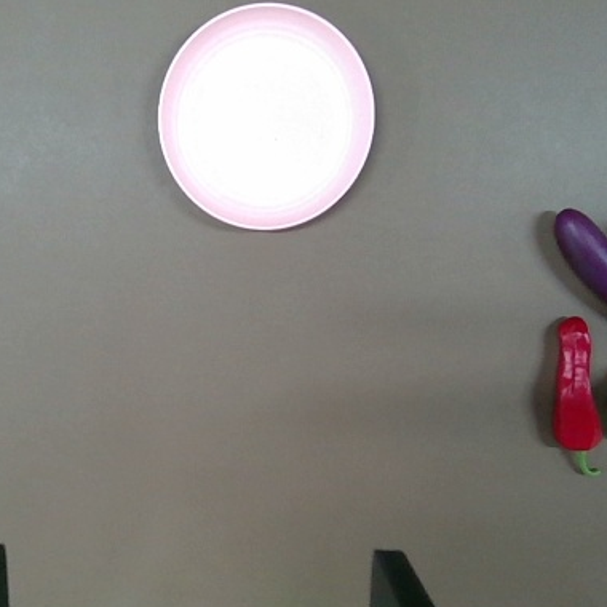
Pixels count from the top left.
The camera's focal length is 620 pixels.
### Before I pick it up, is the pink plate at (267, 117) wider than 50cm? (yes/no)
no

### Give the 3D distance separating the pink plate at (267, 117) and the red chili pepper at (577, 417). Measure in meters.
Roughly 0.427m.

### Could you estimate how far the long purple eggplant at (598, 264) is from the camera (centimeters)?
Close to 58.2cm.

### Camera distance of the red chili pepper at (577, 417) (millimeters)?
Maybe 617mm.

